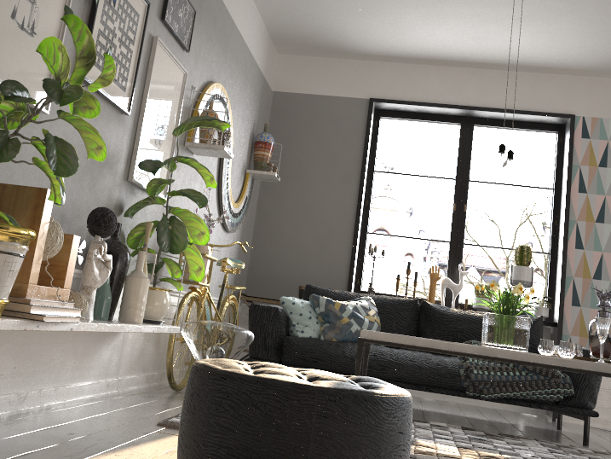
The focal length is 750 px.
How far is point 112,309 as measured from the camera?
3.49m

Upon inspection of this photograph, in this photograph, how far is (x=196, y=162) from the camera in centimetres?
402

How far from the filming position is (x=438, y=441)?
3894 mm

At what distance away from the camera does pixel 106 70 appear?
2.34 metres

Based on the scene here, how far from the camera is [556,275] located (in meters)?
6.79

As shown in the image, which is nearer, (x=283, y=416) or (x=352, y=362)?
(x=283, y=416)

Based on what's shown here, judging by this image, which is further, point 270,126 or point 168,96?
point 270,126

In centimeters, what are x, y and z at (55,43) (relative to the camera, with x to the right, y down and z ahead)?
(-83, -62, 243)

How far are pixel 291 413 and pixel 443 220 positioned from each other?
119 ft

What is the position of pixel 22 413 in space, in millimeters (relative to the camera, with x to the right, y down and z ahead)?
(-1131, 731, 3052)

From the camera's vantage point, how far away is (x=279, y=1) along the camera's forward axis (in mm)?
5965

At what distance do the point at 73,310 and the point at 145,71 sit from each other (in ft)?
5.38

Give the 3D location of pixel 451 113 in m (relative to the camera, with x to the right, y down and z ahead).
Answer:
(1.37, -1.08, 7.05)

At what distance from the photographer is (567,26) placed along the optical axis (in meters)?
5.78

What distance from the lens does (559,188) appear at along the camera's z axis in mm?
6895

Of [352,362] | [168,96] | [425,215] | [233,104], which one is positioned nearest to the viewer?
[168,96]

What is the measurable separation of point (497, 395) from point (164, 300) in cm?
224

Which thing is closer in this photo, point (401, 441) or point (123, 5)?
point (401, 441)

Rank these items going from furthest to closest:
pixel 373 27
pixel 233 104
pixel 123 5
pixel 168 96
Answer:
pixel 373 27 → pixel 233 104 → pixel 168 96 → pixel 123 5

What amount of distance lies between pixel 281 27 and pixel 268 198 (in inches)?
62.0

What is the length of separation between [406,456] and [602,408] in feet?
15.3

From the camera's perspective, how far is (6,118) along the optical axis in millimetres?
2284

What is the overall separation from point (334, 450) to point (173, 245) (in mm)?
1905
